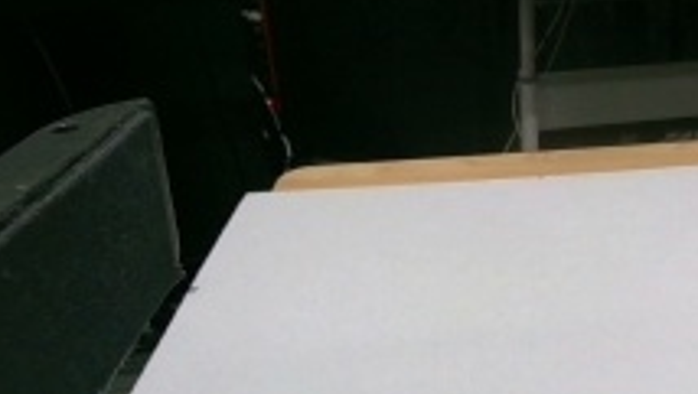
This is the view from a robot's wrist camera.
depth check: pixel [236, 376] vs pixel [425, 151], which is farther pixel [425, 151]
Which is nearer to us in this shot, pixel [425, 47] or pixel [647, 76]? pixel [647, 76]
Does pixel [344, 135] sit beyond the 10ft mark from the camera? No
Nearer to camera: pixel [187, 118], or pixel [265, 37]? pixel [187, 118]
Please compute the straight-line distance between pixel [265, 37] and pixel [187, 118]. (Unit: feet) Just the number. 1.8
